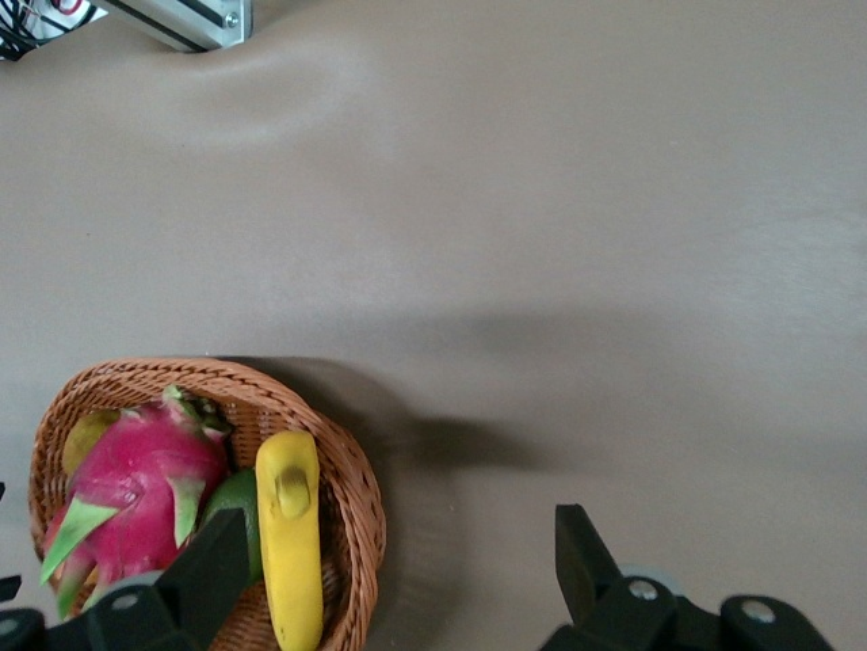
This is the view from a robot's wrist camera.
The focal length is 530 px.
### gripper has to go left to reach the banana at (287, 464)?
yep

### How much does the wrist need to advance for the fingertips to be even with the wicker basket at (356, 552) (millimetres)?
roughly 144mm

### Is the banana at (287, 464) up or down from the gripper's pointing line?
down

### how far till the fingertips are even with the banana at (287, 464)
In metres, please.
roughly 0.121m

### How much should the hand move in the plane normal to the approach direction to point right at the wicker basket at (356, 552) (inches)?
left: 1.4in, then down: 3.7in

